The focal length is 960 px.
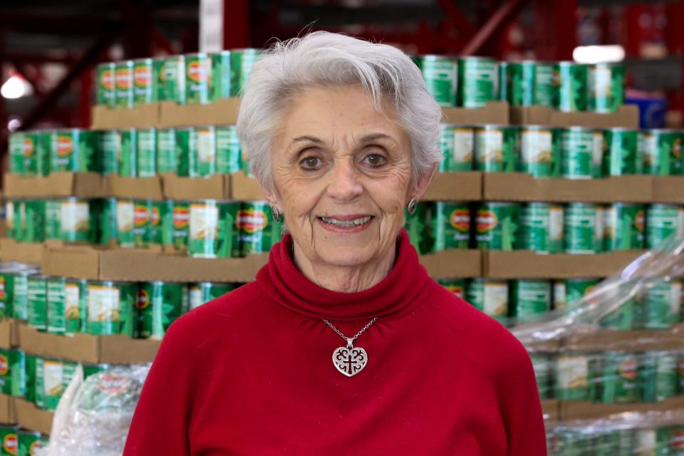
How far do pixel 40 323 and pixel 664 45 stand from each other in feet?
43.5

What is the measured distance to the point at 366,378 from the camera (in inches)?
61.7

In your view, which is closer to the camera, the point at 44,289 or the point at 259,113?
the point at 259,113

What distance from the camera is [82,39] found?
40.9ft

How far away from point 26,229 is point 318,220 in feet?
6.88

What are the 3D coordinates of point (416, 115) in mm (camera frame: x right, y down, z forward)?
(125, -189, 1617)

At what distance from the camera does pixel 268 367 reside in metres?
1.57

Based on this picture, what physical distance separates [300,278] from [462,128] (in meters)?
1.46

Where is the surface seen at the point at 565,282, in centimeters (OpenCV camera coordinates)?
(71, 17, 306)

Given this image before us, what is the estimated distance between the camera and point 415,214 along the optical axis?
2867mm

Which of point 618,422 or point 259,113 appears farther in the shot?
point 618,422

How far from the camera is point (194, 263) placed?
2.75m

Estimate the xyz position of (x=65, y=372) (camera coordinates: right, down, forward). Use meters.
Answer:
(-0.82, 0.43, 2.86)

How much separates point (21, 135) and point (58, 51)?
14.3 metres

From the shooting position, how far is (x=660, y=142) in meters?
3.23

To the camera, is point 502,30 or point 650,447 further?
point 502,30

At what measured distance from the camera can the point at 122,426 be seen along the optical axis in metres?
2.36

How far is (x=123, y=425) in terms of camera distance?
7.74 feet

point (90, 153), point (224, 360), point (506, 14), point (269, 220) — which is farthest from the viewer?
point (506, 14)

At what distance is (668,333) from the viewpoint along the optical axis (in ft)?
9.80

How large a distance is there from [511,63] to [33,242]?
176cm

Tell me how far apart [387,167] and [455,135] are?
1.38 m

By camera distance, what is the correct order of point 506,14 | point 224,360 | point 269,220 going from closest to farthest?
point 224,360 → point 269,220 → point 506,14
